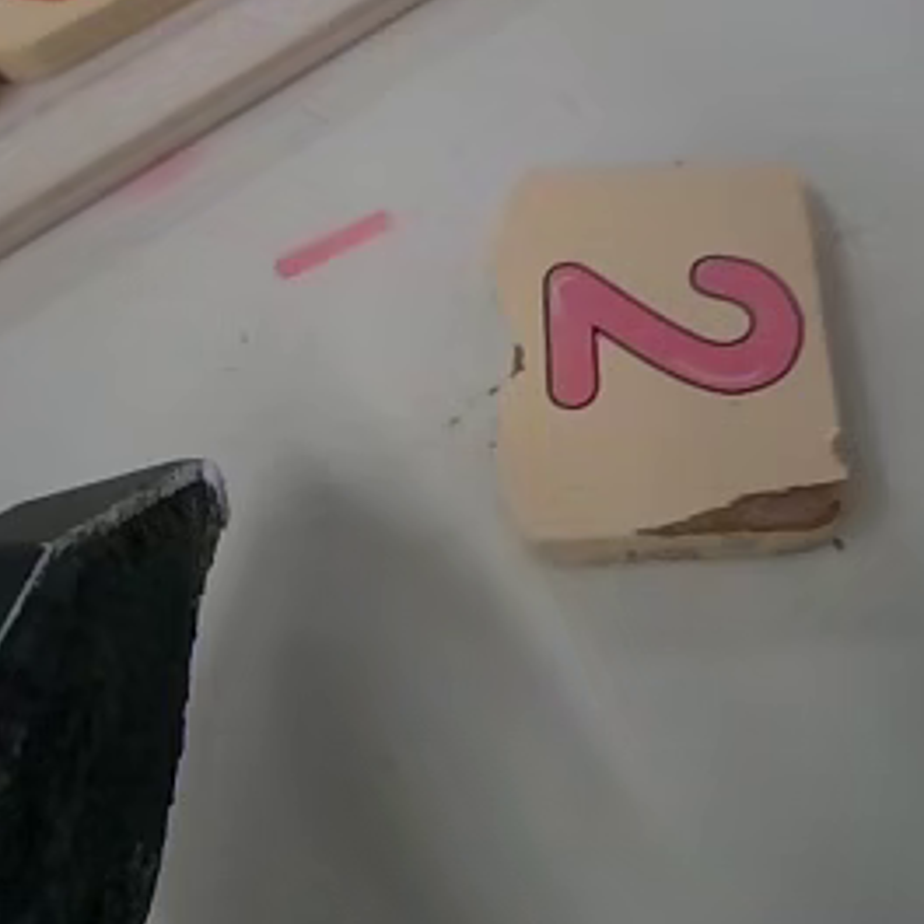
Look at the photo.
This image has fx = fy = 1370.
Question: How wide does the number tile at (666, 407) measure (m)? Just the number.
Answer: 0.025

